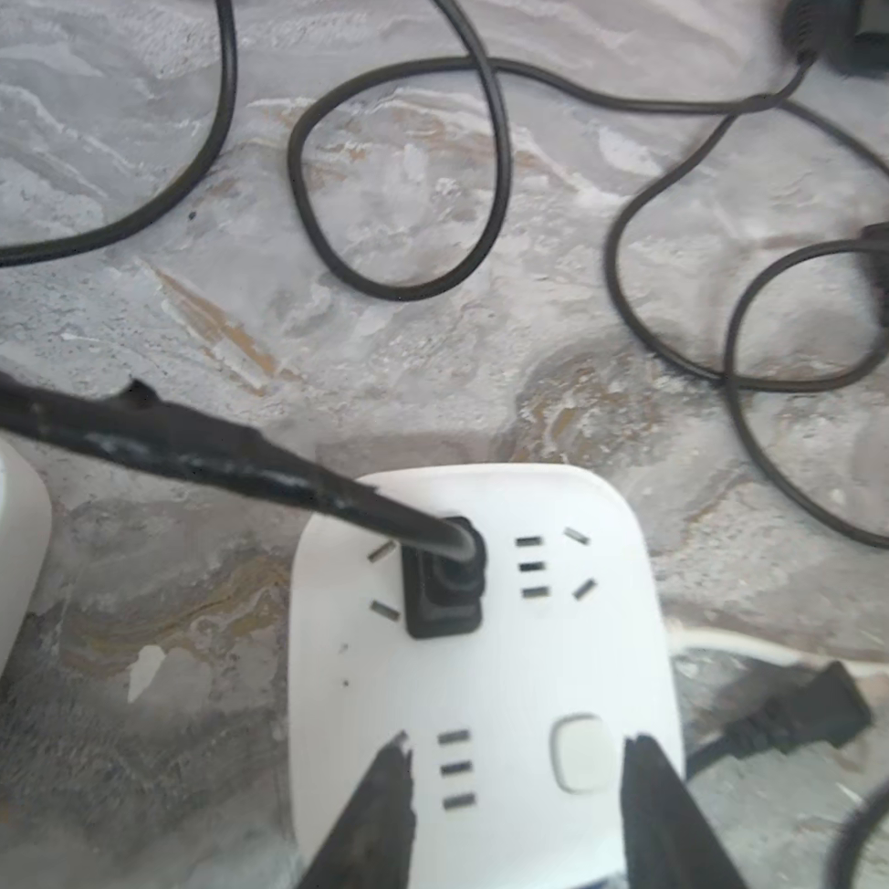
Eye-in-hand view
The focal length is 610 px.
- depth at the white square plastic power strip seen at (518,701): 149 millimetres
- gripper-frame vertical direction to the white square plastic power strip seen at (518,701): down
